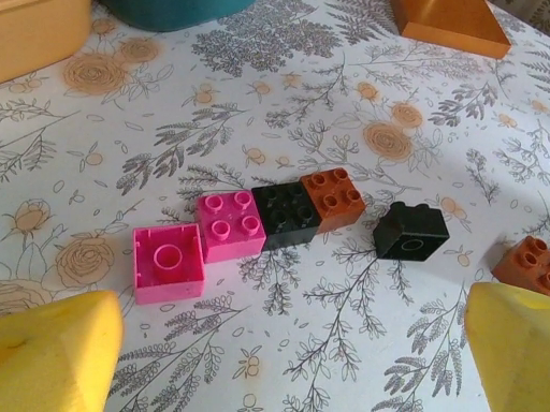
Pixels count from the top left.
Q1. As seen in the picture, which way should the gripper move horizontally to close the gap between itself and the brown brick at (332, 199)?
A1. right

Q2. Determine whether the black brick at (413, 231) lies to the right or left of the gripper in image coordinates.
A2. right

